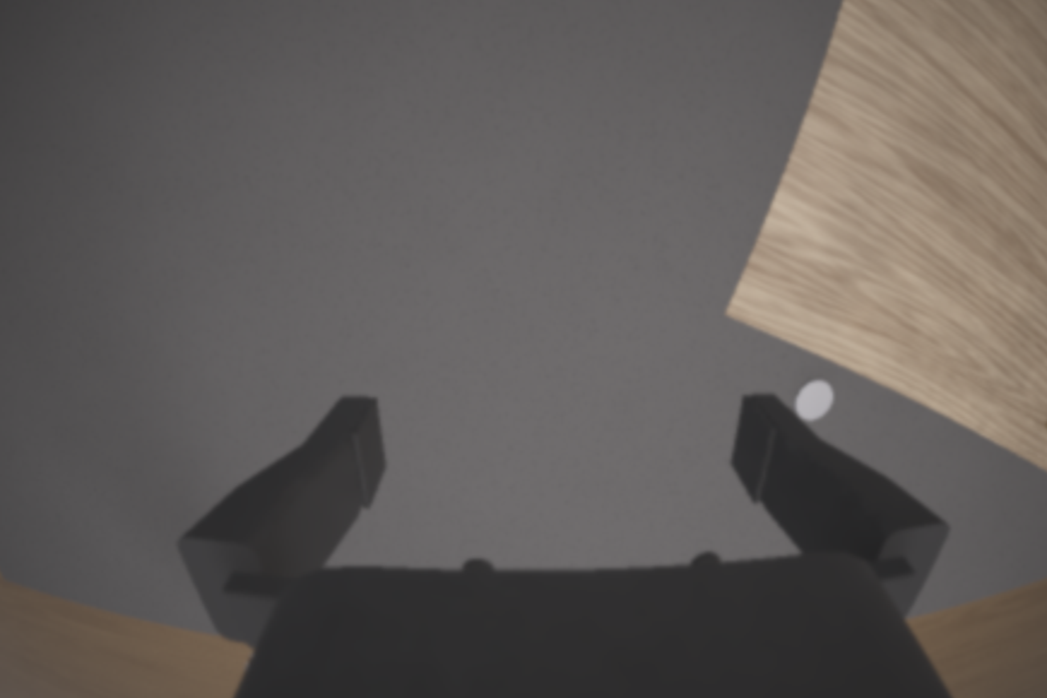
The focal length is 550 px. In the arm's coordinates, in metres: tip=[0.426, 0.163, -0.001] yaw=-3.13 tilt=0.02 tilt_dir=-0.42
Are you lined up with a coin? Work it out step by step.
Coin: at (812, 398)
Where the gripper would land: (552, 327)
Gap right in the picture ≈ 0.128 m
Gap up in the picture ≈ -0.032 m
Picture right, in the arm's axes = (cos(yaw), sin(yaw)) = (cos(-3.13), sin(-3.13)) = (-1.000, -0.012)
Picture up, in the arm's axes = (-sin(yaw), cos(yaw)) = (0.012, -1.000)
Move = gap right × picture right + gap up × picture up = 0.128 × (-1.000, -0.012) + (-0.032) × (0.012, -1.000) = (-0.128, 0.030) m
Goal = tip + move = (0.426, 0.163) + (-0.128, 0.030) = (0.298, 0.193) m
Length of the move = √((-0.128)² + 0.030²) = 0.131 m
Lined up (within 0.02 m)? 0.131 ≥ 0.02, so no
